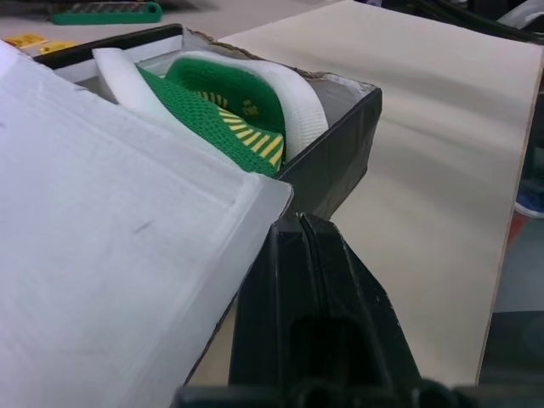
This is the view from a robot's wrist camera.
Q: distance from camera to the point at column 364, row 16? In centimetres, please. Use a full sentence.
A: The point at column 364, row 16 is at a depth of 58.4 cm.
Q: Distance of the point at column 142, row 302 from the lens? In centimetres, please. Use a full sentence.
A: Along the camera's viewing axis, the point at column 142, row 302 is 8.8 cm out.
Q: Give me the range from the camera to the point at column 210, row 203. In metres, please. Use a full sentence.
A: The point at column 210, row 203 has a depth from the camera of 0.100 m.
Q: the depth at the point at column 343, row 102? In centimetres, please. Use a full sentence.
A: From the lens, the point at column 343, row 102 is about 20.9 cm away.
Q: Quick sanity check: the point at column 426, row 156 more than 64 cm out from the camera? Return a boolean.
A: False
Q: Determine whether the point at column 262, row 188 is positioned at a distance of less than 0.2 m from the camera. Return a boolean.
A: True
